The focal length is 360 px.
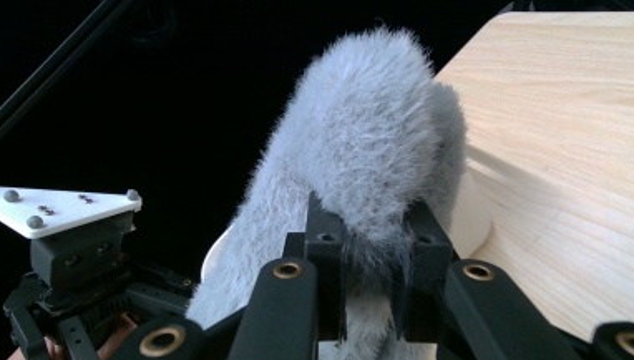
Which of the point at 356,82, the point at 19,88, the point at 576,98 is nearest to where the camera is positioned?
the point at 356,82

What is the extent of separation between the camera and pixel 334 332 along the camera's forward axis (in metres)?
0.079

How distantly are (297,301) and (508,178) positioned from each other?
1.147ft

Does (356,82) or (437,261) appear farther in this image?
(356,82)

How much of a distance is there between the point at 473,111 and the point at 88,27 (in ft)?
2.551

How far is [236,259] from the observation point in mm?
111

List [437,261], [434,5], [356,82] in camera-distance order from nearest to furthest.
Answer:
[437,261] → [356,82] → [434,5]

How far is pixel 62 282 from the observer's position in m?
0.220

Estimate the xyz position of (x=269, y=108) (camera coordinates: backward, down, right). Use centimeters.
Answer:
(-102.8, -20.1, -13.3)

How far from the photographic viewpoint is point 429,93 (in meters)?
0.092

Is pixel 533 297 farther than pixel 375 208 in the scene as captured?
Yes

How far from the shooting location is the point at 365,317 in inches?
3.67

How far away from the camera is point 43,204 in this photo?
0.218 metres

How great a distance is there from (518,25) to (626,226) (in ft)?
1.077

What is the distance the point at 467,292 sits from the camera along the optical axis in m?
0.061

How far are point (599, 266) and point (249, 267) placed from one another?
27.9cm

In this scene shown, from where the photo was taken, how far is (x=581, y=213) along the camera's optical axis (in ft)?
0.951

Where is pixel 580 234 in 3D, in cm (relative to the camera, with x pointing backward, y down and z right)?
(-28.0, 4.4, 21.1)

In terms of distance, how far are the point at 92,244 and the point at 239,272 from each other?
0.161m

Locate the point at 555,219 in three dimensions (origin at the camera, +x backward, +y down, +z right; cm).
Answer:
(-29.9, 3.4, 20.3)

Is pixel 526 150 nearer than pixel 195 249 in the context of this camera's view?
Yes

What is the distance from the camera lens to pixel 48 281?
8.36 inches

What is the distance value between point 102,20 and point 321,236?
89.3cm
